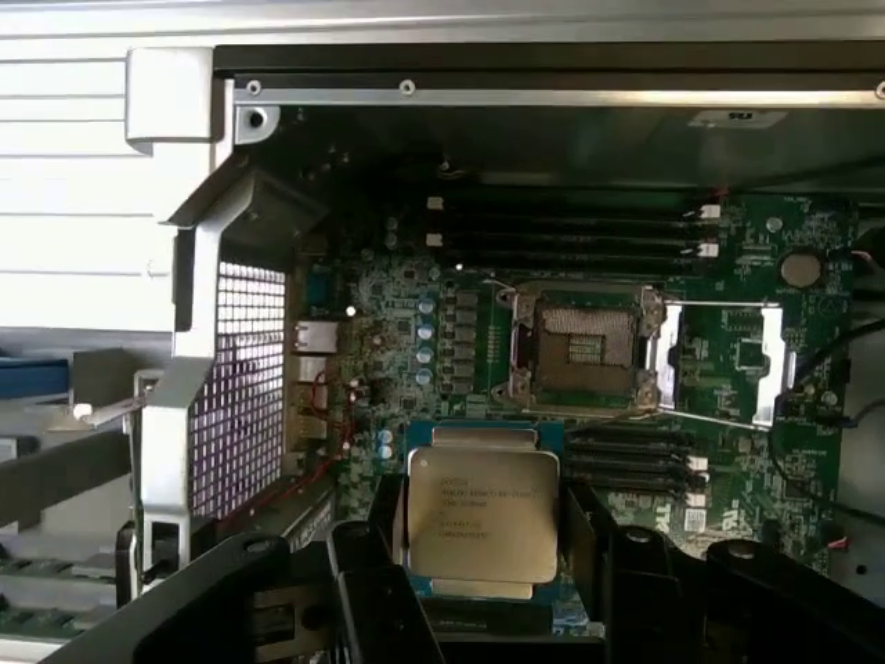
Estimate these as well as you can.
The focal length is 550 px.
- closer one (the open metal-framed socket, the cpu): The cpu.
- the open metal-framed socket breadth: 8.0 cm.
